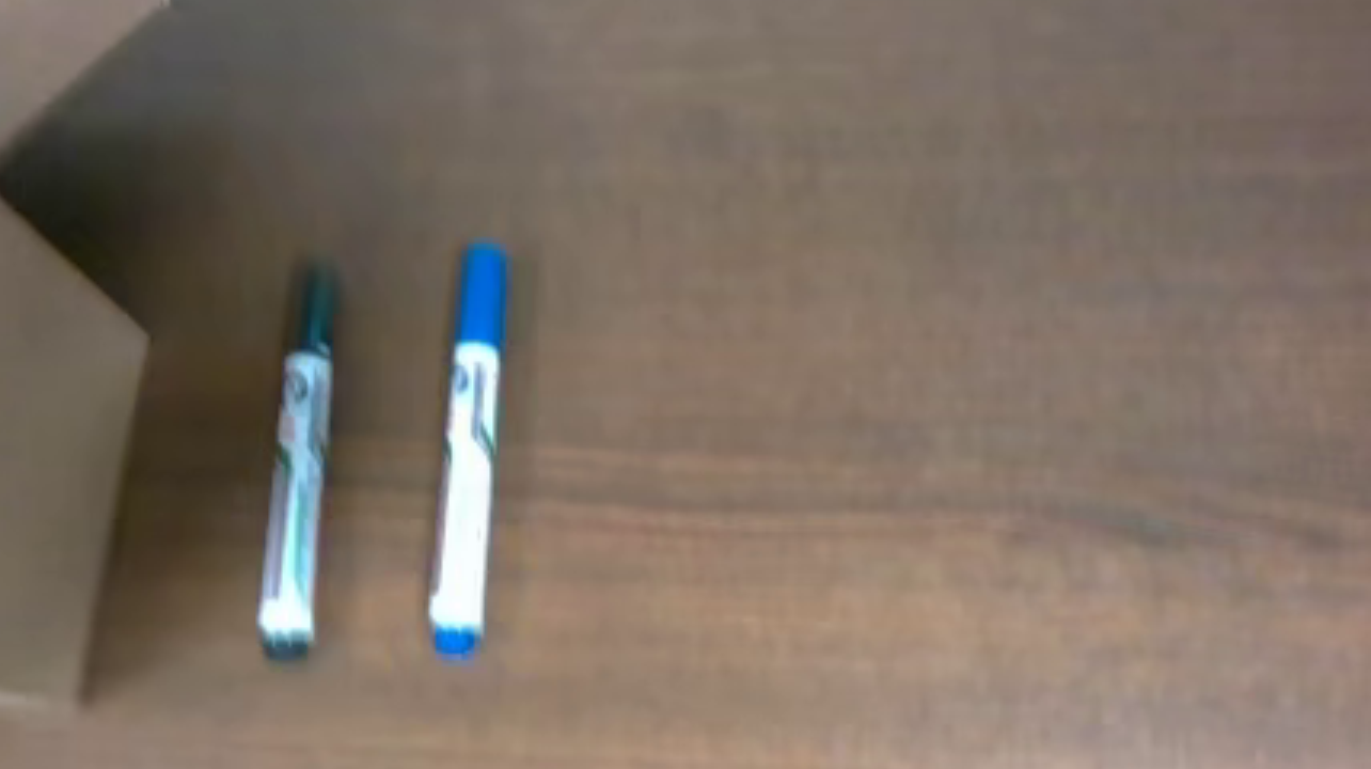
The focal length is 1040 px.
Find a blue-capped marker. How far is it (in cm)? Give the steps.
Location: (482, 309)
Edge pixels: (452, 656), (488, 241)
Apparent span = sqrt((488 - 452)^2 + (656 - 241)^2) = 417 px
Real span ≈ 14.1 cm
Distance from the camera = focal length * real span / apparent span = 1040 * 14.1 / 417 = 35.2 cm
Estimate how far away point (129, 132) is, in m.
0.407
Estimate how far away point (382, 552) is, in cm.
34.2
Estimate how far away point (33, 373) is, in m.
0.308
